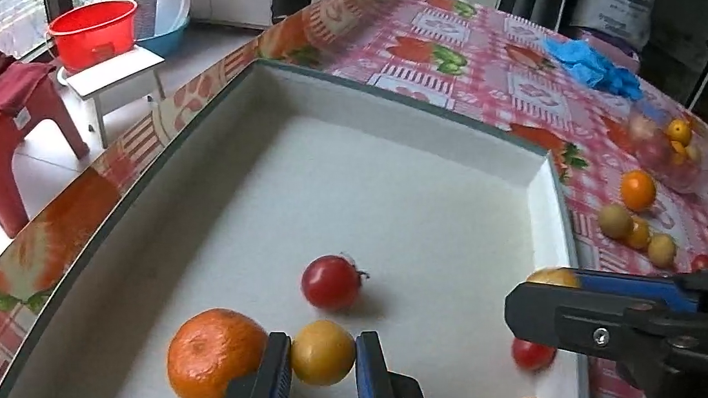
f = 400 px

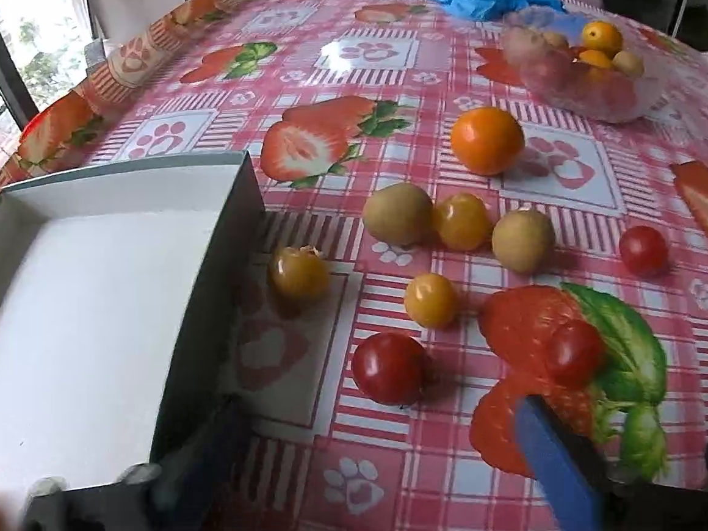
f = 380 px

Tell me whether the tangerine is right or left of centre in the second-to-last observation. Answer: Left.
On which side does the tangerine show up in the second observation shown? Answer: Right.
